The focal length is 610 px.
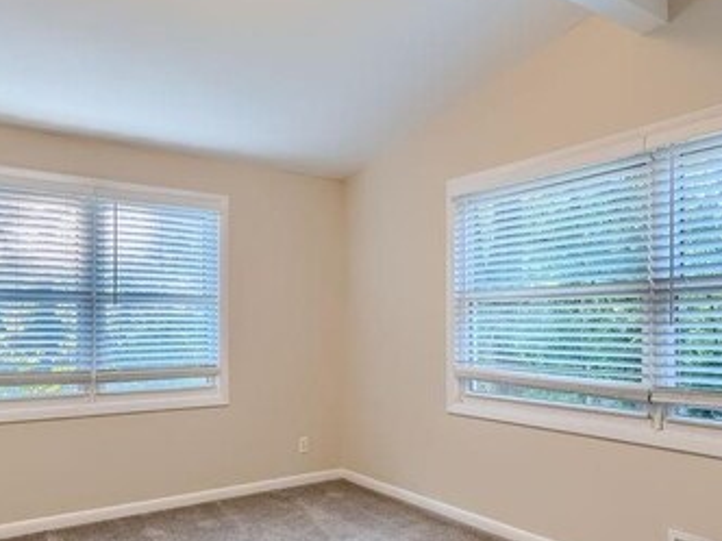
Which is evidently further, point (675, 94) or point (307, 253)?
point (307, 253)

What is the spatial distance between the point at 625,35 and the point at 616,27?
0.24ft

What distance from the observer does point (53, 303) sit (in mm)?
3584

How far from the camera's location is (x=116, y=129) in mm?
3666

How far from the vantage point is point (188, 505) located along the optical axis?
3919mm

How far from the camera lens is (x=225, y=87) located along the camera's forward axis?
11.0ft

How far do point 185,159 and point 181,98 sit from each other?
812 mm

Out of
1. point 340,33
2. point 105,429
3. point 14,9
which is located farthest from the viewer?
point 105,429

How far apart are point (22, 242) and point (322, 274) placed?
206 cm

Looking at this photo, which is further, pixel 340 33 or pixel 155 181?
pixel 155 181

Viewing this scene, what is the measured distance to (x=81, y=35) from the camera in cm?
279

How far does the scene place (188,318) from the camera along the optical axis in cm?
414

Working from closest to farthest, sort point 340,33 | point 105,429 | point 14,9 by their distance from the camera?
point 14,9 < point 340,33 < point 105,429

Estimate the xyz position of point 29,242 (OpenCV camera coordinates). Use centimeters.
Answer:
(-194, -15, 354)

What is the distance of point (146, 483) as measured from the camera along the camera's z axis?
3.81 m

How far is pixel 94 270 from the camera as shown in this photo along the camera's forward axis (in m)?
3.76

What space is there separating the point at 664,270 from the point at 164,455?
122 inches

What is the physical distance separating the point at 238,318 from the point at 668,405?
2739 mm

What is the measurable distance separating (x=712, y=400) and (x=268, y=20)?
8.42 feet

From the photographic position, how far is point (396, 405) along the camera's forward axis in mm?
4215

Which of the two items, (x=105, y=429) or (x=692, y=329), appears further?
(x=105, y=429)

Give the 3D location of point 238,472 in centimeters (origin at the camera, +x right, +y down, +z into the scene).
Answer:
(-88, 144, 420)

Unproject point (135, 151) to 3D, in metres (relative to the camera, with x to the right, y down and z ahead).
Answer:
(-1.45, -0.75, 3.96)
